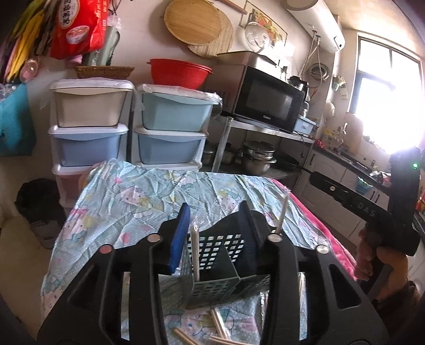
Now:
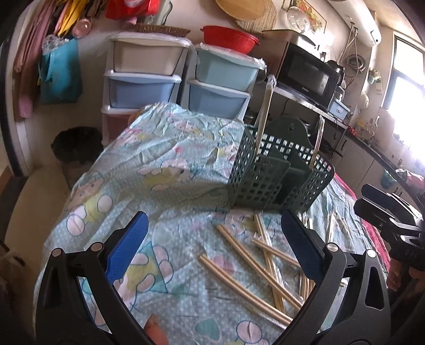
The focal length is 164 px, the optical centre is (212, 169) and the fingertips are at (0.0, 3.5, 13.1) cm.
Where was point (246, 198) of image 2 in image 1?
[202, 296]
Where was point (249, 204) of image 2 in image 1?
[204, 300]
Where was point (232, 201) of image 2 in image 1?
[186, 300]
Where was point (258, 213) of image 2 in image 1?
[214, 308]
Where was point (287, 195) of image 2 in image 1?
[244, 288]
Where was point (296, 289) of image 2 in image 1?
out of view
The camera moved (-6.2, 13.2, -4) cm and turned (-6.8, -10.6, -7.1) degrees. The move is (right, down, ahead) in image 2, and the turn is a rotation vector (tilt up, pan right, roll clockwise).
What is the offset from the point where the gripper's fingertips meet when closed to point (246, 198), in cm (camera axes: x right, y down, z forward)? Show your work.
Match in image 1: (202, 296)
Lens distortion: too large to triangulate
Depth ≈ 26.2 cm
Right of the camera ≈ 5.6 cm
Down from the camera ≈ 4.9 cm
Offset = (right, down, depth) - fingertips = (5.6, 4.9, 26.2) - (0.0, 3.5, 13.1) = (5.6, 1.4, 13.1) cm
Between the fingers? no
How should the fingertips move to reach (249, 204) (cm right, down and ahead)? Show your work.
Match in image 1: (204, 300)
Lens distortion: too large to triangulate
Depth ≈ 27.0 cm
Right of the camera ≈ 6.3 cm
Down from the camera ≈ 6.0 cm
Offset = (right, down, depth) - fingertips = (6.3, 6.0, 27.0) - (0.0, 3.5, 13.1) = (6.3, 2.5, 13.9) cm
Between the fingers? no
